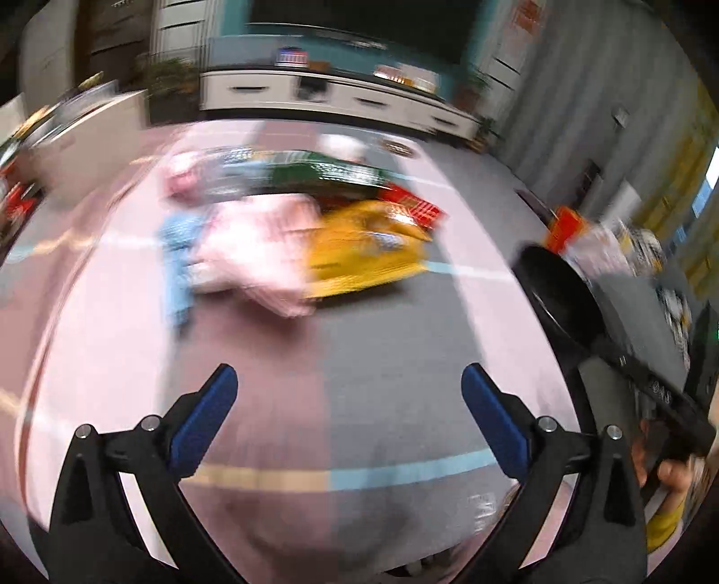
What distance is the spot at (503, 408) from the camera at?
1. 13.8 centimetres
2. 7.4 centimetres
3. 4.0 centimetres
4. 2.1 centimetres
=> 2. 7.4 centimetres
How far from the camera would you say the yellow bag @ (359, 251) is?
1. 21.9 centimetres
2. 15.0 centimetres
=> 1. 21.9 centimetres
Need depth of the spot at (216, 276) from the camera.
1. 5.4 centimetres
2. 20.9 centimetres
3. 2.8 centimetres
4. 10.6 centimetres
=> 2. 20.9 centimetres
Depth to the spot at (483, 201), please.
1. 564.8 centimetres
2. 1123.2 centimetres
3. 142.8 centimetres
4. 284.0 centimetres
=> 3. 142.8 centimetres
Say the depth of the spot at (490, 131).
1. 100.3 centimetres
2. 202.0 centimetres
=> 2. 202.0 centimetres
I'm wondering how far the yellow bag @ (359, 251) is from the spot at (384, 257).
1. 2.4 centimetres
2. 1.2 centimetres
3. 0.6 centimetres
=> 1. 2.4 centimetres
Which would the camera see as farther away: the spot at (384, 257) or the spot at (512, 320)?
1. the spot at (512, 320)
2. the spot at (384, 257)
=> 1. the spot at (512, 320)
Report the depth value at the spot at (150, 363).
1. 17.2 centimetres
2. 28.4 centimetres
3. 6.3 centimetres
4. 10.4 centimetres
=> 1. 17.2 centimetres
